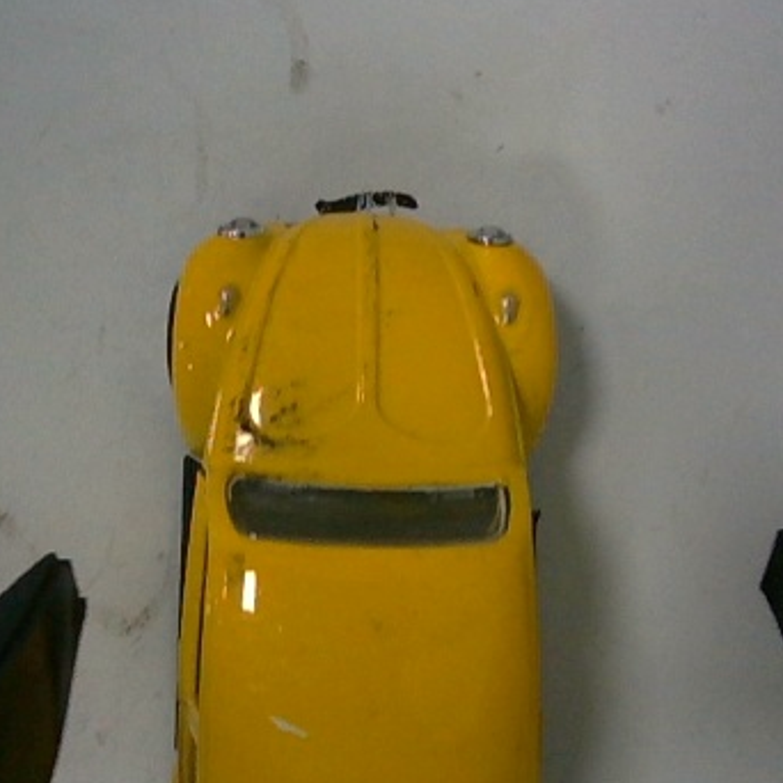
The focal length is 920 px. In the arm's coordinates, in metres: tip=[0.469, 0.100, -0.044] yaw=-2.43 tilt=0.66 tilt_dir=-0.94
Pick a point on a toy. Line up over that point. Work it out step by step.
Toy: at (362, 358)
Spot straight below the gripper: (381, 563)
Offset right in the image ≈ -0.002 m
Offset up in the image ≈ 0.023 m
Image right, in the arm's axes = (cos(yaw), sin(yaw)) = (cos(-2.43), sin(-2.43)) = (-0.757, -0.653)
Image up, in the arm's axes = (-sin(yaw), cos(yaw)) = (0.653, -0.757)
Move = offset right × image right + offset up × image up = -0.002 × (-0.757, -0.653) + 0.023 × (0.653, -0.757) = (0.017, -0.016) m
Goal = tip + move = (0.469, 0.100) + (0.017, -0.016) = (0.486, 0.084) m
Distance to move = √(0.017² + (-0.016)²) = 0.023 m
Lined up before the move (within 0.02 m)? 0.023 ≥ 0.02, so no
